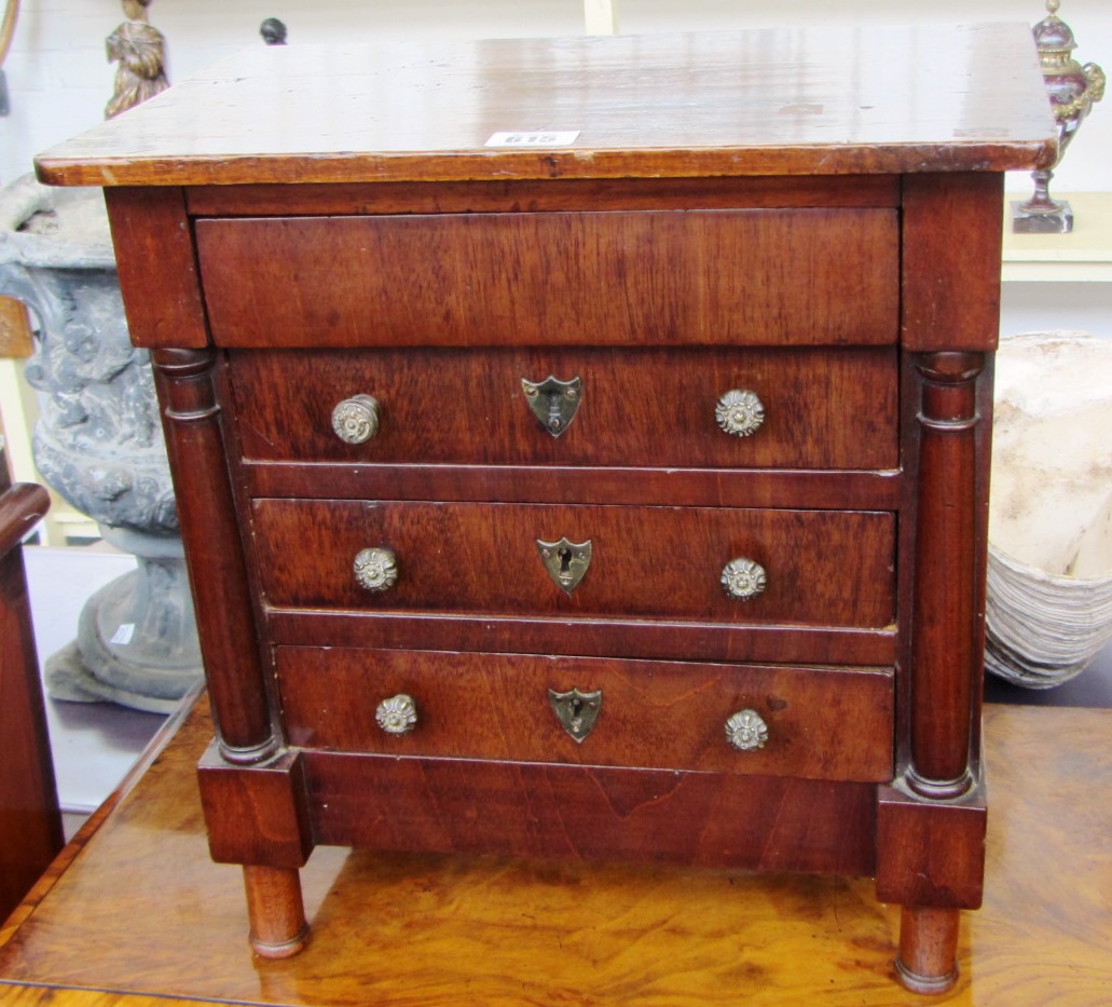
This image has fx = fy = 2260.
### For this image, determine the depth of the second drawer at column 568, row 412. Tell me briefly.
109.4 cm from the camera.

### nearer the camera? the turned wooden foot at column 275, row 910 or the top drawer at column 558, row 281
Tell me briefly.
the top drawer

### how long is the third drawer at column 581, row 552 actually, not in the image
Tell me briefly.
Looks like 31.7 cm.

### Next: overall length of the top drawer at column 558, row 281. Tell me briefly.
32.5 cm end to end.

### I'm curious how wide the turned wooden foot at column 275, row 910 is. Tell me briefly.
Close to 3.0 cm.

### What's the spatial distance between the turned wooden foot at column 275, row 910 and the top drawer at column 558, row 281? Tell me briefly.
39.1 cm

